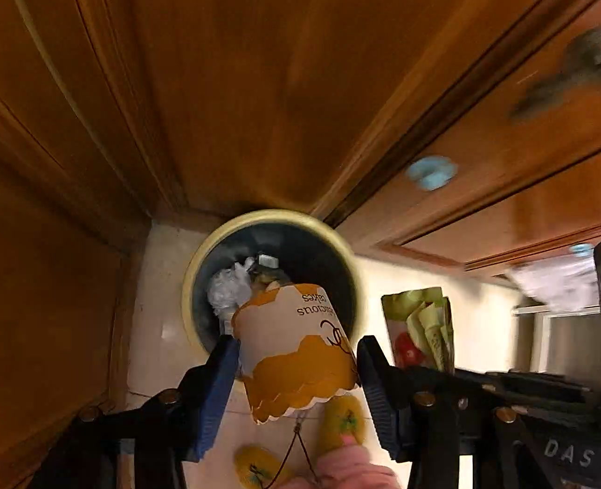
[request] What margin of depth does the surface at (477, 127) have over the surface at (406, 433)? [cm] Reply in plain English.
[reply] The surface at (477, 127) sits deeper in the scene than the surface at (406, 433), by 11.6 cm.
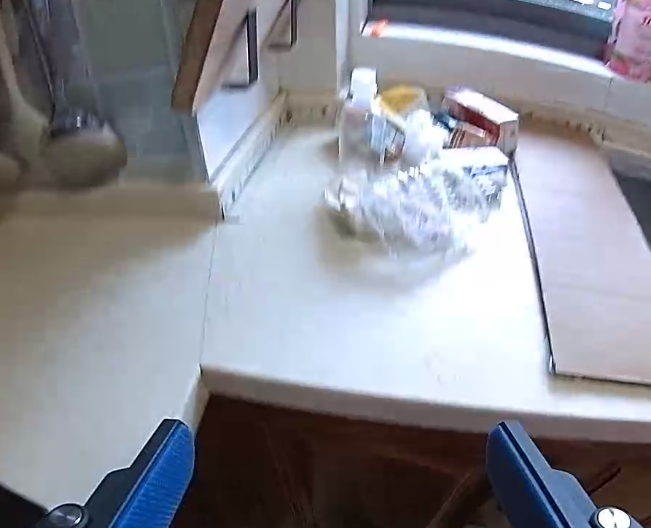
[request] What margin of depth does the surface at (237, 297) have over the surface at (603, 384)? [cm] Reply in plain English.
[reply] The surface at (237, 297) sits deeper in the scene than the surface at (603, 384), by 9.4 cm.
